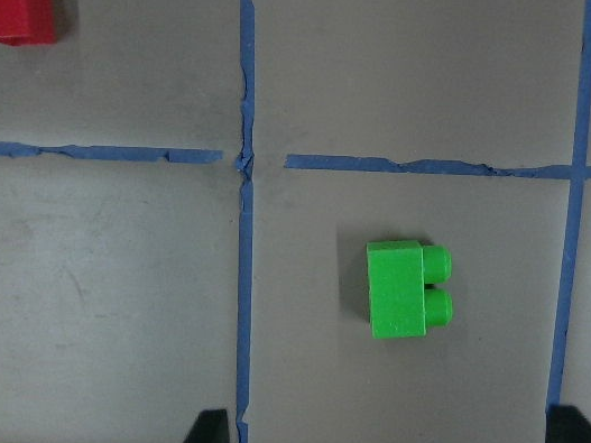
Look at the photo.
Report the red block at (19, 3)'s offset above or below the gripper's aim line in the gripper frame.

You'd move 18.5 centimetres up.

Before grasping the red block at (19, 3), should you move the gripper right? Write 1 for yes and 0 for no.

0

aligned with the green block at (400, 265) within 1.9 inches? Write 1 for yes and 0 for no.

1

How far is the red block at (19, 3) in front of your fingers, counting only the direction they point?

18.7 centimetres more.

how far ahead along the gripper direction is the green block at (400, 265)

19.5 centimetres forward.

